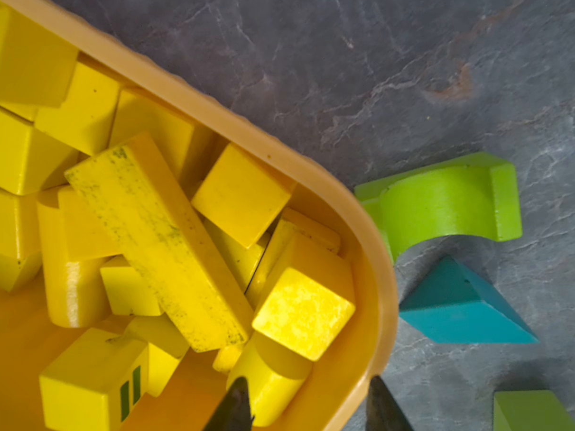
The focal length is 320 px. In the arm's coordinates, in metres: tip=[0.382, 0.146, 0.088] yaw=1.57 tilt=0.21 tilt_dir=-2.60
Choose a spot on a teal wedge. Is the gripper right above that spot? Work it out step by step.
Teal wedge: at (463, 309)
Going straight down, the gripper lands at: (315, 330)
Offset right in the picture ≈ 0.059 m
Offset up in the picture ≈ 0.005 m
Picture right, in the arm's axes = (cos(yaw), sin(yaw)) = (cos(1.57), sin(1.57)) = (0.001, 1.000)
Picture up, in the arm's axes = (-sin(yaw), cos(yaw)) = (-1.000, 0.001)
Move = offset right × picture right + offset up × picture up = 0.059 × (0.001, 1.000) + 0.005 × (-1.000, 0.001) = (-0.005, 0.059) m
Goal = tip + move = (0.382, 0.146) + (-0.005, 0.059) = (0.377, 0.205) m
Length of the move = √((-0.005)² + 0.059²) = 0.059 m
Lined up (within 0.02 m)? 0.059 ≥ 0.02, so no
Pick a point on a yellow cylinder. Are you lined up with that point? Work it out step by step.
Yellow cylinder: at (271, 389)
Going straight down, the gripper lands at: (315, 330)
Offset right in the picture ≈ -0.018 m
Offset up in the picture ≈ -0.026 m
Picture right, in the arm's axes = (cos(yaw), sin(yaw)) = (cos(1.57), sin(1.57)) = (0.001, 1.000)
Picture up, in the arm's axes = (-sin(yaw), cos(yaw)) = (-1.000, 0.001)
Move = offset right × picture right + offset up × picture up = -0.018 × (0.001, 1.000) + (-0.026) × (-1.000, 0.001) = (0.026, -0.018) m
Goal = tip + move = (0.382, 0.146) + (0.026, -0.018) = (0.408, 0.128) m
Length of the move = √(0.026² + (-0.018)²) = 0.032 m
Lined up (within 0.02 m)? 0.032 ≥ 0.02, so no
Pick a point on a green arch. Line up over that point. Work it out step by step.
Green arch: at (448, 201)
Going straight down, the gripper lands at: (315, 330)
Offset right in the picture ≈ 0.053 m
Offset up in the picture ≈ 0.043 m
Picture right, in the arm's axes = (cos(yaw), sin(yaw)) = (cos(1.57), sin(1.57)) = (0.001, 1.000)
Picture up, in the arm's axes = (-sin(yaw), cos(yaw)) = (-1.000, 0.001)
Move = offset right × picture right + offset up × picture up = 0.053 × (0.001, 1.000) + 0.043 × (-1.000, 0.001) = (-0.043, 0.053) m
Goal = tip + move = (0.382, 0.146) + (-0.043, 0.053) = (0.339, 0.199) m
Length of the move = √((-0.043)² + 0.053²) = 0.068 m
Already lined up (within 0.02 m)? 0.068 ≥ 0.02, so no
